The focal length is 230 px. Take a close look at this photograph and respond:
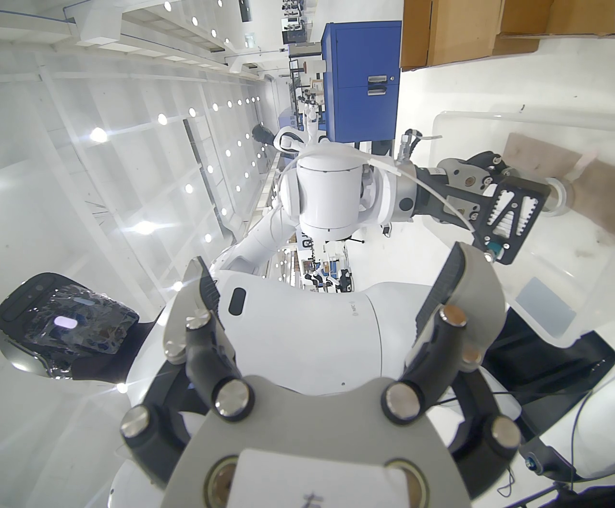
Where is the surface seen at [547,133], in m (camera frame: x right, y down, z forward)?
(0.301, -0.142, 0.280)

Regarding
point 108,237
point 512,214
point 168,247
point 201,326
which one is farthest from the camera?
point 168,247

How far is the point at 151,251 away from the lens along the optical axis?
4.024m

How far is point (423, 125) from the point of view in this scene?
0.571 m

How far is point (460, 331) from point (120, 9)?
5216 millimetres

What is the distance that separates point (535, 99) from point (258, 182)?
8.017 meters

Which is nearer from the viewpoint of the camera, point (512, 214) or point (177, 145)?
point (512, 214)

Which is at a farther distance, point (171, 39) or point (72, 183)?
point (171, 39)

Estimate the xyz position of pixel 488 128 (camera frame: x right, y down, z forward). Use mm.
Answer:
(292, -194, 377)

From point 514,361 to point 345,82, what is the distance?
1.457 m

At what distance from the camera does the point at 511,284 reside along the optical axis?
0.361m

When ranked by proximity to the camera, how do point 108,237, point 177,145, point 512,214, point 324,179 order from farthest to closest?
point 177,145 > point 108,237 > point 324,179 > point 512,214

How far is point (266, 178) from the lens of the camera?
7912mm

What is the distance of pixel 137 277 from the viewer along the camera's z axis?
3698 millimetres

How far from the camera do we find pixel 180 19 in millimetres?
4447

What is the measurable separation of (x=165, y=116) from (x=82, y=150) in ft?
7.017

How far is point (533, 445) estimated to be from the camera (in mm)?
624

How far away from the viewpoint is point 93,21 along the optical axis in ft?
8.570

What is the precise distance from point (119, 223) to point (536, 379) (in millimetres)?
4740

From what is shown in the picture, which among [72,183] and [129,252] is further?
[129,252]

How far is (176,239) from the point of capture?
181.77 inches

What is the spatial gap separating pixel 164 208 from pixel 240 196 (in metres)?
2.871

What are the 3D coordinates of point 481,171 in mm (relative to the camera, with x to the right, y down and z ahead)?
(185, -79, 251)
